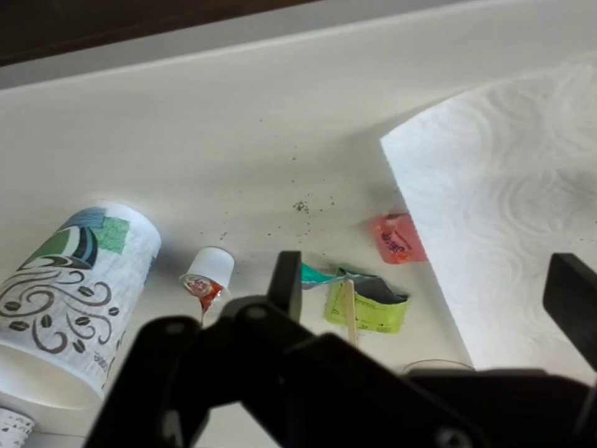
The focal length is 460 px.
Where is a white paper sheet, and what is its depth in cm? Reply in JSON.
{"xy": [532, 155], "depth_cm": 22.9}
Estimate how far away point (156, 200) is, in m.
0.301
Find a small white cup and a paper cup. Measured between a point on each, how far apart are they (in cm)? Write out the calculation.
Small white cup: pixel (211, 264), depth ≈ 31.6 cm
Paper cup: pixel (78, 299), depth ≈ 25.6 cm
Offset across the image ≈ 6.0 cm
Depth offset = 31.6 - 25.6 = 6.0 cm
Total distance = √(offset across the image² + depth offset²) = √(6.0² + 6.0²) = 8.5 cm
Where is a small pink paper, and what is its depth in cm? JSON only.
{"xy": [397, 238], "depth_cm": 27.9}
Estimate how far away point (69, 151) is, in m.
0.280
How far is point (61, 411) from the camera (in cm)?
69.5
